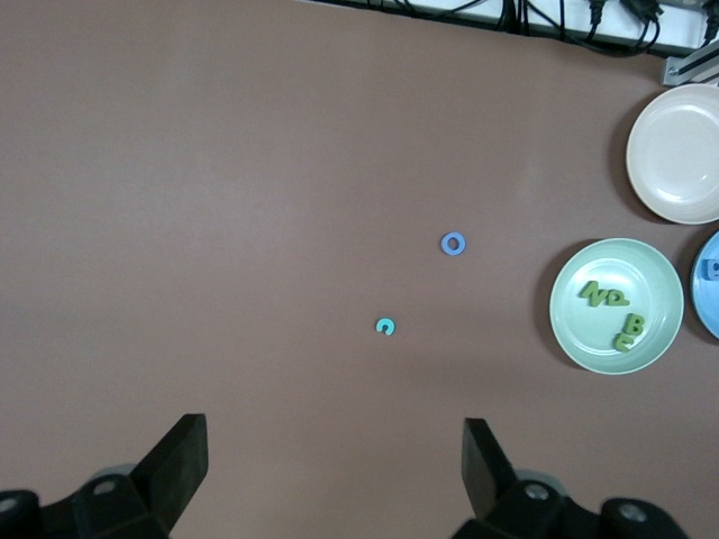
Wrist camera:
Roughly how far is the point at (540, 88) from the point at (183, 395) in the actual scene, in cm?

approx. 68.6 cm

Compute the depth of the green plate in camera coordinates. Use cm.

approx. 64.4 cm

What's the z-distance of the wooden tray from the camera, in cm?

This image doesn't seem to have a wooden tray in it.

